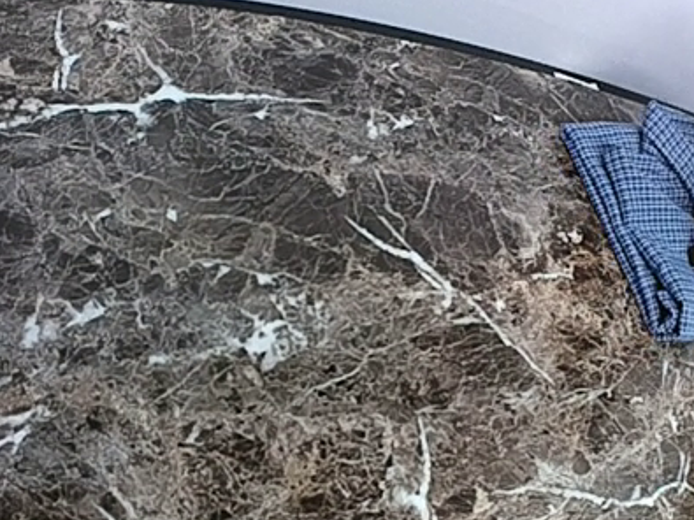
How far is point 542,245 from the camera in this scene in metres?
0.42

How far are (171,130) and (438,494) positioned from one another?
255mm

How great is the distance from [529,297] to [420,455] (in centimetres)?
14.1

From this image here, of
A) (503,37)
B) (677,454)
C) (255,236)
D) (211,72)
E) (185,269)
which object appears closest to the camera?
(185,269)

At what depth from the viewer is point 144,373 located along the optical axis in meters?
0.27

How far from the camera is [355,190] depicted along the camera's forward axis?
371mm

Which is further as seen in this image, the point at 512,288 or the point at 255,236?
the point at 512,288

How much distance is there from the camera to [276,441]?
0.935 ft

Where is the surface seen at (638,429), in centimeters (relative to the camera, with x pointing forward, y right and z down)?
(39.0, 21.2, 12.0)

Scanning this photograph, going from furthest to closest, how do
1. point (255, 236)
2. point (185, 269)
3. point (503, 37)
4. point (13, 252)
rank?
point (503, 37) > point (255, 236) > point (185, 269) > point (13, 252)

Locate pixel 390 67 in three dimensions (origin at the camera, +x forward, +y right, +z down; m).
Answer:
(0.437, 0.035, -0.143)

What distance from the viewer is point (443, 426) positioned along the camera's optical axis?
1.071ft

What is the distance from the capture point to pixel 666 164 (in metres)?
0.51

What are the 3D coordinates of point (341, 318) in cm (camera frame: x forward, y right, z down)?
(32.9, -0.3, 3.2)

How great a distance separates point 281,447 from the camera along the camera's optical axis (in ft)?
0.94

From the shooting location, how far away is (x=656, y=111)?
0.51 meters

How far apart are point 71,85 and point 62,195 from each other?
7.8 centimetres

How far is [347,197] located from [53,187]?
172mm

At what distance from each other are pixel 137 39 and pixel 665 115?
0.47 m

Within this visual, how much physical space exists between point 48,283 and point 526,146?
0.36m

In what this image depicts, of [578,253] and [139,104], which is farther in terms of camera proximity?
[578,253]

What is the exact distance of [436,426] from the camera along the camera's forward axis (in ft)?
1.06
